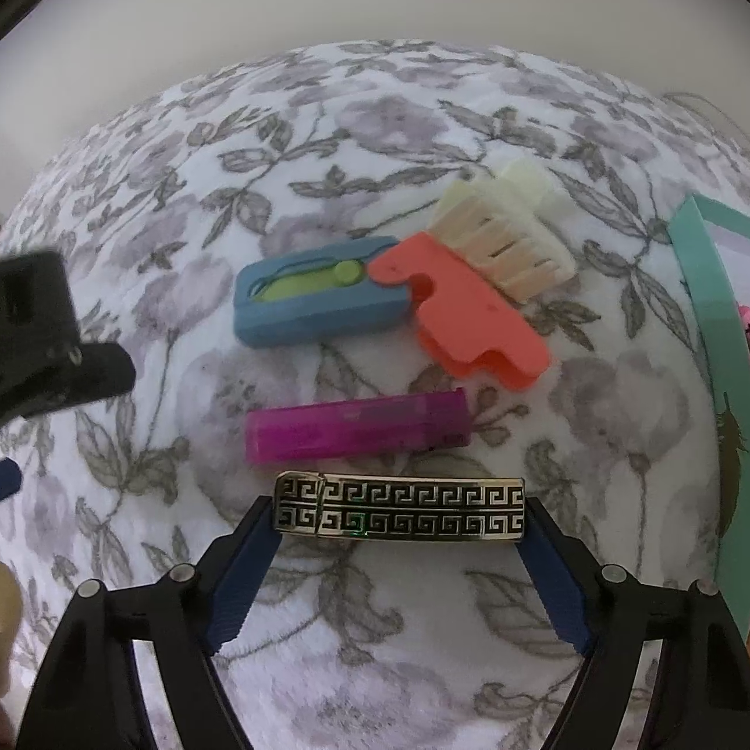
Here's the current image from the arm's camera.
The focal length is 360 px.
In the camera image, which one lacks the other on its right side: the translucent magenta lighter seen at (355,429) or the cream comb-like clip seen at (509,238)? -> The cream comb-like clip.
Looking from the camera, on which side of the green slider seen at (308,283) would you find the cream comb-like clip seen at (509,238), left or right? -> Right.
